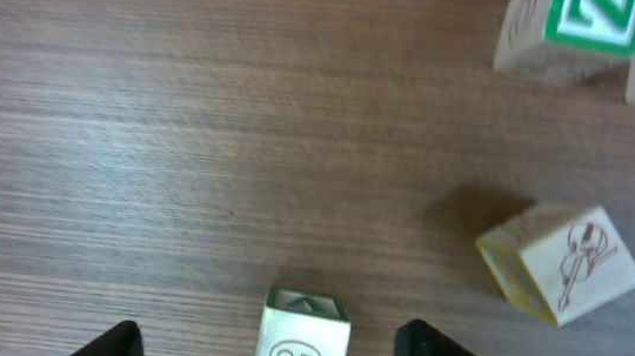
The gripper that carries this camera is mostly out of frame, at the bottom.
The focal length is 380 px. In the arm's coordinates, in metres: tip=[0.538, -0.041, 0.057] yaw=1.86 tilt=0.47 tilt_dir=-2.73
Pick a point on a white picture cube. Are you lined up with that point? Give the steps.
White picture cube: at (305, 328)
Where the gripper would land: (280, 304)
Error right in the image: about 0.008 m
Error up in the image: about -0.008 m
Image right, in the arm's axes = (cos(yaw), sin(yaw)) = (cos(1.86), sin(1.86)) = (-0.285, 0.958)
Image up, in the arm's axes = (-sin(yaw), cos(yaw)) = (-0.958, -0.285)
Move = error right * image right + error up * image up = 0.008 * (-0.285, 0.958) + (-0.008) * (-0.958, -0.285) = (0.005, 0.010) m
New position = tip + move = (0.538, -0.041) + (0.005, 0.010) = (0.543, -0.031) m
Length of the move = sqrt(0.005^2 + 0.010^2) = 0.011 m
Lined up (within 0.02 m)? 0.011 < 0.02, so yes
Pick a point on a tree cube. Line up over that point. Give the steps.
Tree cube: at (572, 34)
Where the gripper would land: (280, 304)
Error right in the image: about 0.093 m
Error up in the image: about 0.090 m
Image right, in the arm's axes = (cos(yaw), sin(yaw)) = (cos(1.86), sin(1.86)) = (-0.285, 0.958)
Image up, in the arm's axes = (-sin(yaw), cos(yaw)) = (-0.958, -0.285)
Move = error right * image right + error up * image up = 0.093 * (-0.285, 0.958) + 0.090 * (-0.958, -0.285) = (-0.113, 0.063) m
New position = tip + move = (0.538, -0.041) + (-0.113, 0.063) = (0.425, 0.022) m
Length of the move = sqrt((-0.113)^2 + 0.063^2) = 0.129 m
Already lined up (within 0.02 m)? 0.129 >= 0.02, so no
